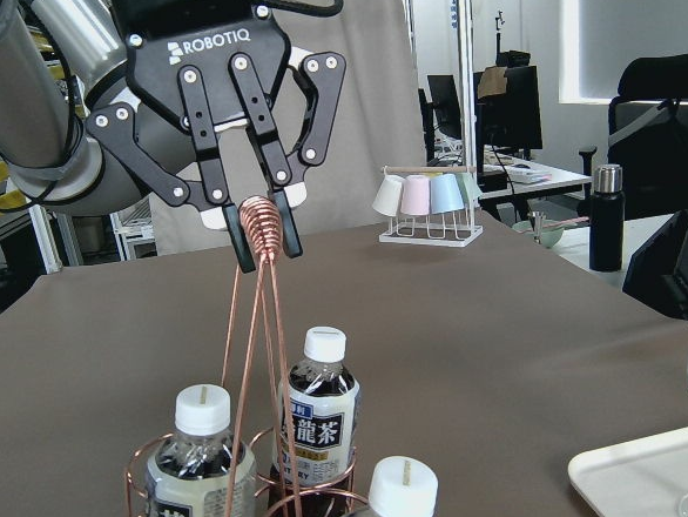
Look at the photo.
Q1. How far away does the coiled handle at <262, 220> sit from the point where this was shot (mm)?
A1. Maybe 280 mm.

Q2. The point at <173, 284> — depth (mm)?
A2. Roughly 1241 mm.

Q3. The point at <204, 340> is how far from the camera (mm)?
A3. Looks like 938 mm.

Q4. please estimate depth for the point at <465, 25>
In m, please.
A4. It's about 1.413 m away.

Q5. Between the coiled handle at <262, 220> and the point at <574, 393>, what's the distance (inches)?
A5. Roughly 21.5 in.

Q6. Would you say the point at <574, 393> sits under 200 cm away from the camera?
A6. yes

